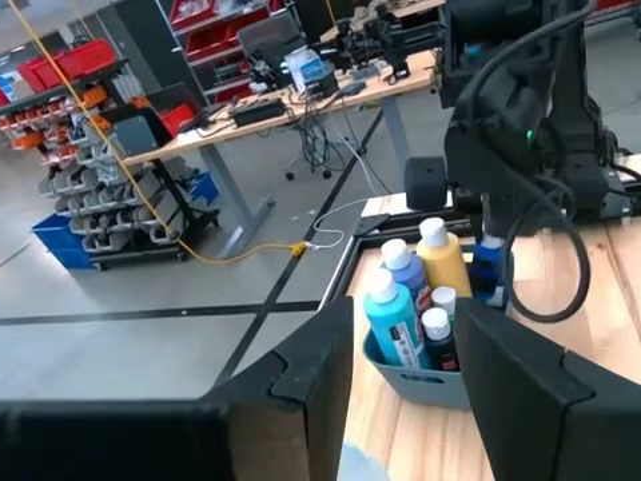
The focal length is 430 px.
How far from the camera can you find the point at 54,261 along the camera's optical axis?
157.26 inches

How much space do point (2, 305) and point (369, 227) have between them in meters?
3.80

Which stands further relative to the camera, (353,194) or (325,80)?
(353,194)

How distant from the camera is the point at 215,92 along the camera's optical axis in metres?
5.05

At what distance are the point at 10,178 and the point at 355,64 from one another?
5.25 meters

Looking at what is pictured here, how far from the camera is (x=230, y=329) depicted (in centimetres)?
223.5

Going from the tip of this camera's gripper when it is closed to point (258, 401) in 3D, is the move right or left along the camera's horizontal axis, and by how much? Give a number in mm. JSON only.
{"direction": "left", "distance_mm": 30}

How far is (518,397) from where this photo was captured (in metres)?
0.07

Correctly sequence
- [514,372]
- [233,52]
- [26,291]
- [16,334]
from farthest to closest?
[233,52] > [26,291] > [16,334] > [514,372]

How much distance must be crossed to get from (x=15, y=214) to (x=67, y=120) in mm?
3308

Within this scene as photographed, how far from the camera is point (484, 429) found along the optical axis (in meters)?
0.08

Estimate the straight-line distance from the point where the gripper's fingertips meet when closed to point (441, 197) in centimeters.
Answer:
31.6

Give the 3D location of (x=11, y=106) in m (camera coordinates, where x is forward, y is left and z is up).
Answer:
(2.788, 1.839, 0.804)

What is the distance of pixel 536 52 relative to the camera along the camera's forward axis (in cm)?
28.7

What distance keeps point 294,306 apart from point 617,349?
1821 millimetres

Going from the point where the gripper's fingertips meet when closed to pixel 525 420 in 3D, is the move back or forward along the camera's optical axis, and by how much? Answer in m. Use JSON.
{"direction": "back", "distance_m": 0.042}

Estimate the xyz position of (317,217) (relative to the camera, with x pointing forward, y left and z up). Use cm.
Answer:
(291.7, 1.3, 15.6)

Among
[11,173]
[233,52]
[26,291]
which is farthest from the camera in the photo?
[11,173]

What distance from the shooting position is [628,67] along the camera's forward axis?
3078mm

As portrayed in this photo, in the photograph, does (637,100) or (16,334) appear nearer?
(637,100)

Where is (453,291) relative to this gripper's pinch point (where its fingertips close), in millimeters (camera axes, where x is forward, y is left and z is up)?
(345, -122, -35)

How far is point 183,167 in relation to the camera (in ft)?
10.85

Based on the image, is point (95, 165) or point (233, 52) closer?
point (95, 165)

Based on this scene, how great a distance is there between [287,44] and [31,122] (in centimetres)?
165.5

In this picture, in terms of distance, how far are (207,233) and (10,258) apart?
7.573 ft

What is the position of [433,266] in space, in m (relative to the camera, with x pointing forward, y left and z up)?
(0.453, -0.122, -0.028)

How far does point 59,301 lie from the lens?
3.26 m
